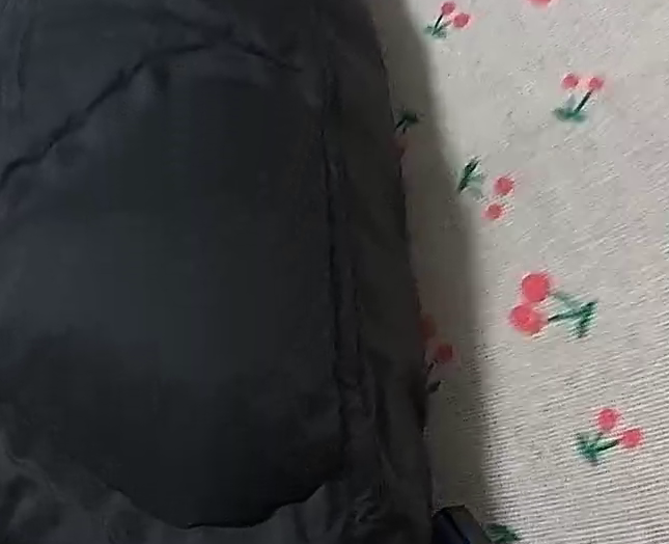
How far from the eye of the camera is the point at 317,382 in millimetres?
107

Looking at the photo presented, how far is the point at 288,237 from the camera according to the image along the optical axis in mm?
117

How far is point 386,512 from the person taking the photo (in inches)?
4.03

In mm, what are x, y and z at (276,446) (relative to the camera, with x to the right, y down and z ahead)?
(-9, 29, 102)

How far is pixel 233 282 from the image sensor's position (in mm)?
112

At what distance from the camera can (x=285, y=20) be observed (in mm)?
138

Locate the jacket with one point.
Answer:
(138,257)

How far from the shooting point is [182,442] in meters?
0.103

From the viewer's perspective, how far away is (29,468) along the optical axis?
10.8 centimetres

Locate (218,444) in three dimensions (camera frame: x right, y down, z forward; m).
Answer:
(-0.019, 0.028, 0.102)

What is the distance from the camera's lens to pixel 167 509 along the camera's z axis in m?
0.102
